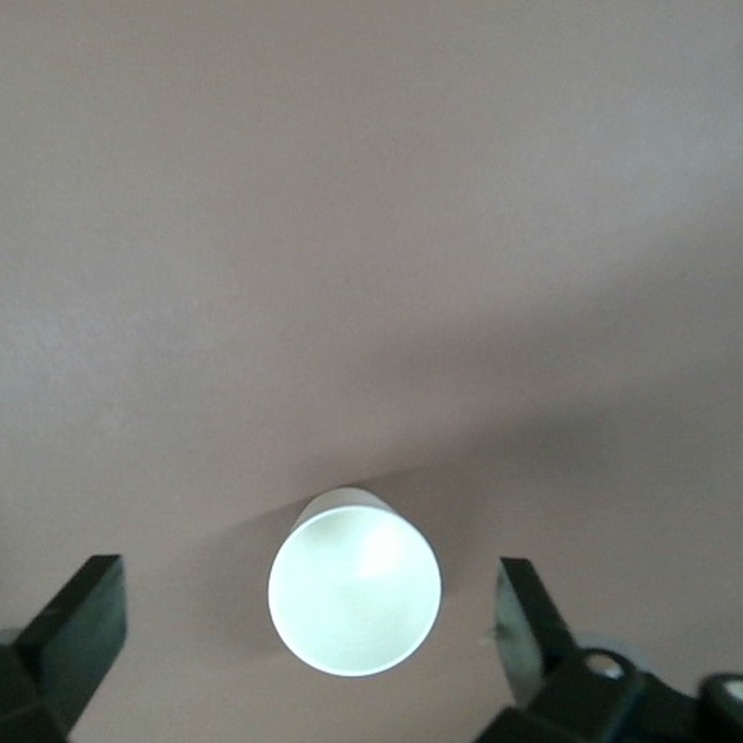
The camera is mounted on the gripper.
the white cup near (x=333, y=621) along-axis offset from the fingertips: 4in
